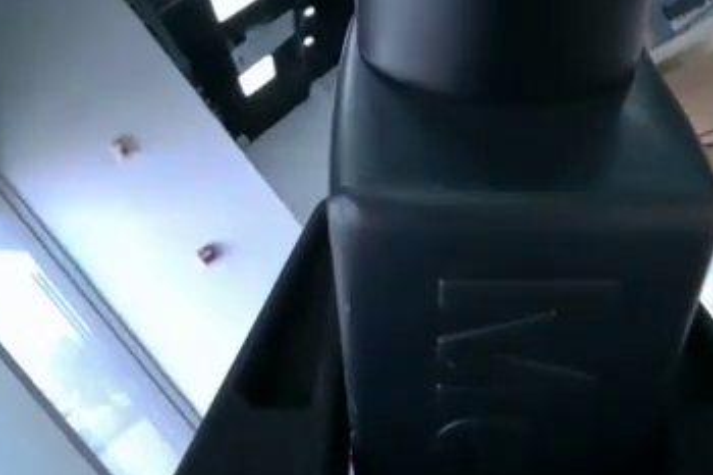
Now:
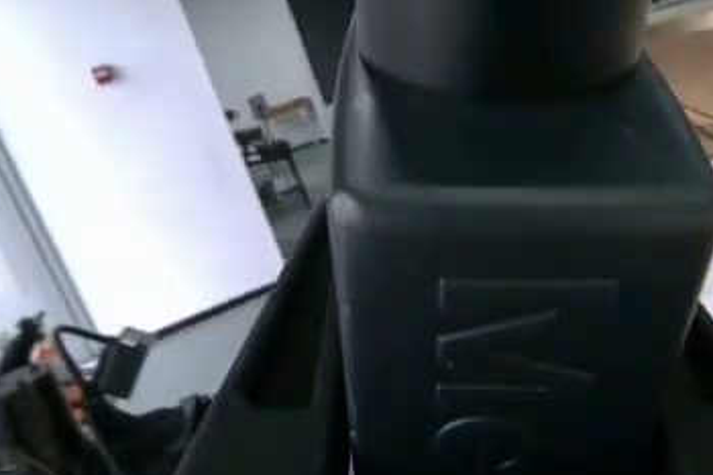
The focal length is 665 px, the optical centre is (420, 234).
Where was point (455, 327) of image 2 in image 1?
on the gripper
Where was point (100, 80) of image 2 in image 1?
[207, 260]
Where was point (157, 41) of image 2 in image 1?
[246, 207]
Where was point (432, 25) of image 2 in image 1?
on the gripper
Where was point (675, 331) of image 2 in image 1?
on the gripper
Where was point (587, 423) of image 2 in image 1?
on the gripper
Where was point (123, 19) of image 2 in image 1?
[212, 198]
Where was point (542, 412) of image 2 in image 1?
on the gripper
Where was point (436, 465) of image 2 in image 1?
on the gripper
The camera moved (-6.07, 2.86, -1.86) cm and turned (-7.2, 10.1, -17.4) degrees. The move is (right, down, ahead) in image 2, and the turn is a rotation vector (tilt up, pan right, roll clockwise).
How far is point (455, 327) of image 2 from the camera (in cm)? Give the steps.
Match in image 1: it moves with the camera, so can't triangulate
Depth by eye ≈ 6.5 cm
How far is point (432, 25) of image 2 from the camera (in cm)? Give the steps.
Match in image 1: it moves with the camera, so can't triangulate
Depth by eye ≈ 6.4 cm
